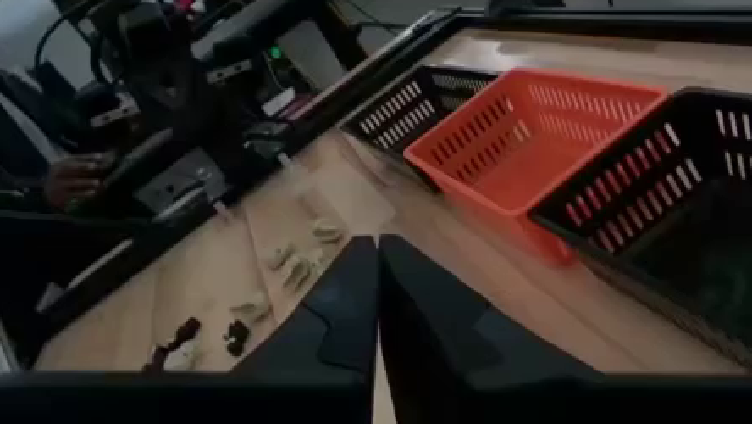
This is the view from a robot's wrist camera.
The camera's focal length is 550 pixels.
Q1. Please say distance from gripper finger tip until the black basket at pixel 707,212. Report lengths in centimetres.
A1. 25.3 centimeters

